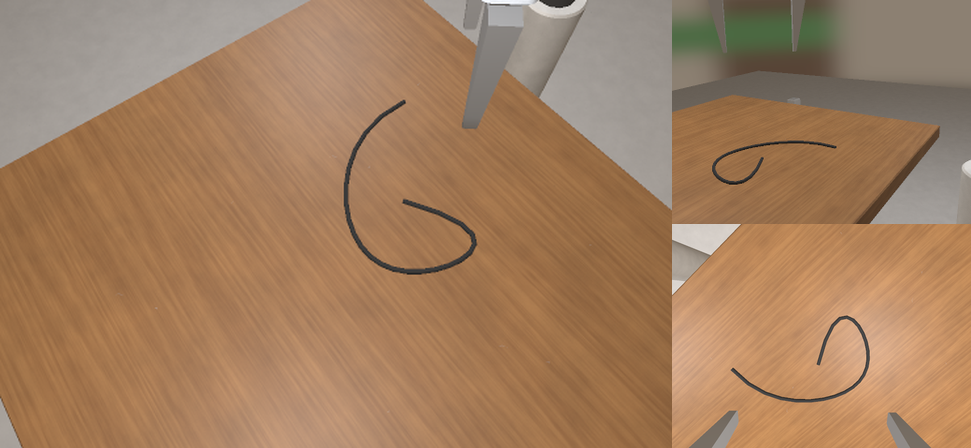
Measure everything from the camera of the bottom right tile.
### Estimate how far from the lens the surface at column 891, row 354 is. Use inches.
13.8 inches

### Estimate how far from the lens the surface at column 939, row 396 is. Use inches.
14.7 inches

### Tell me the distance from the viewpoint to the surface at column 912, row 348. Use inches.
13.8 inches

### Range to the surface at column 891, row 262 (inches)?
12.5 inches

